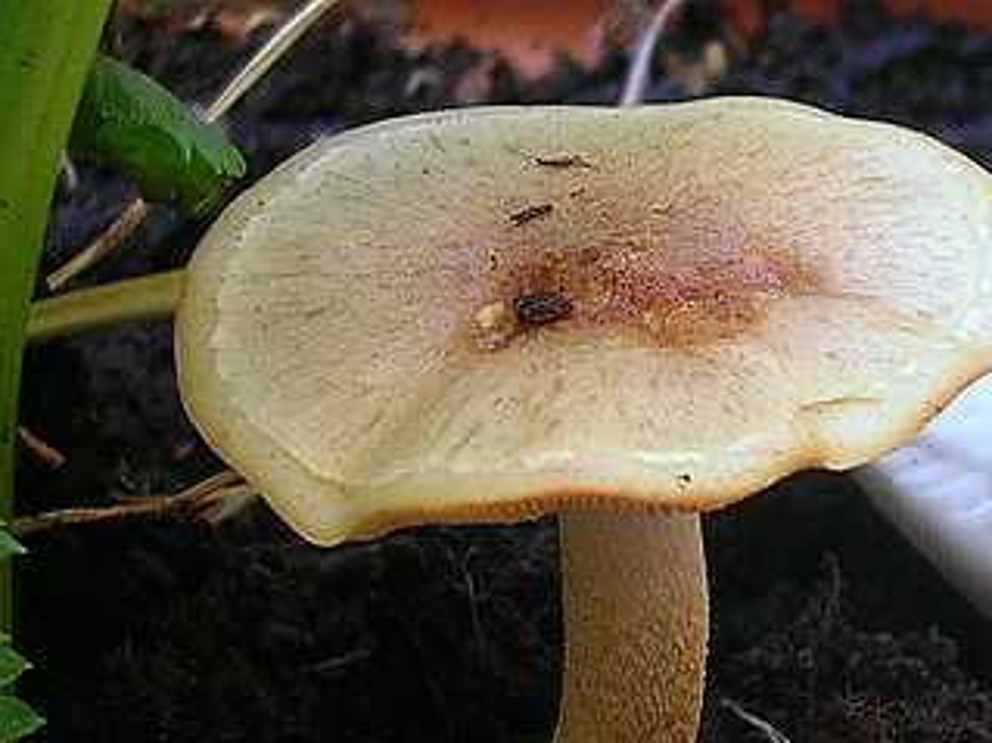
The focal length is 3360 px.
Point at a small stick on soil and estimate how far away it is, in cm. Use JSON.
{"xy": [147, 508], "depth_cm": 21.0}
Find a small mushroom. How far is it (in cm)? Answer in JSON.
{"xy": [592, 387], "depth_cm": 17.0}
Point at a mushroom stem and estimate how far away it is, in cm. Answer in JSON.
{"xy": [598, 735], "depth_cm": 20.2}
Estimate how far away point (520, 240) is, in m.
0.18
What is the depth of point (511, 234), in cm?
18.4
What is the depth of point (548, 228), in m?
0.18
